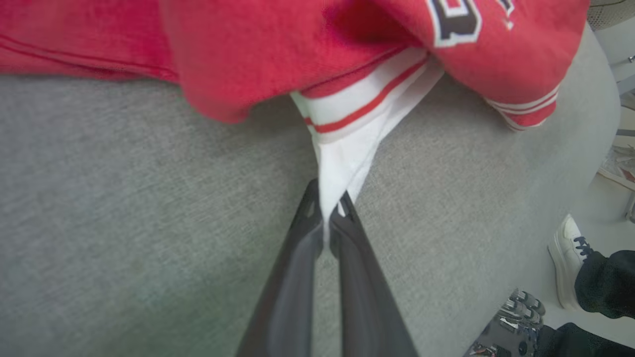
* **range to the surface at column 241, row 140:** 11.0 cm
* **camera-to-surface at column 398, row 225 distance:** 13.7 cm
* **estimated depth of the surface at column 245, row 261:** 10.4 cm
